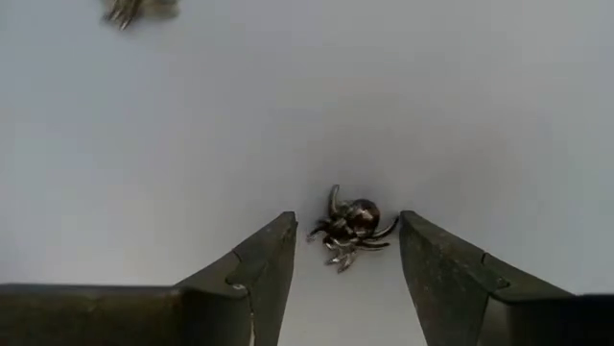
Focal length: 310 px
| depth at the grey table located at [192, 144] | 11.5cm |
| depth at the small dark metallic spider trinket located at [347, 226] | 11.0cm |
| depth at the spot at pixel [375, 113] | 10.5cm |
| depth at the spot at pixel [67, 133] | 12.2cm |
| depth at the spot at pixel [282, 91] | 10.9cm |
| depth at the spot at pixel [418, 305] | 8.9cm |
